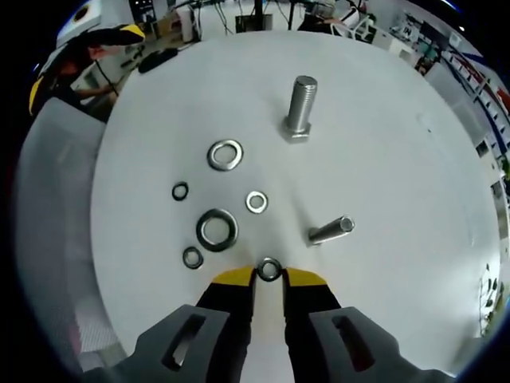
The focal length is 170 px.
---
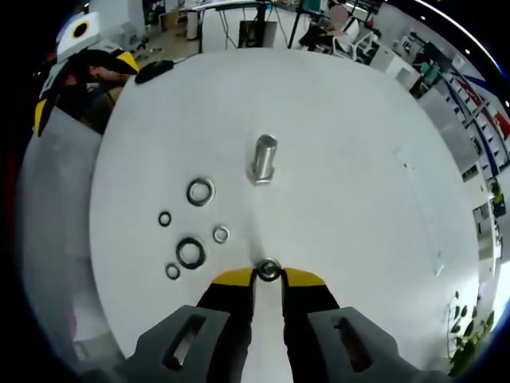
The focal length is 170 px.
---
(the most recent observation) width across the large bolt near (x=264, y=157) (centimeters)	2.0
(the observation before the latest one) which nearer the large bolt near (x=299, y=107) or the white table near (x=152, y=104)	large bolt
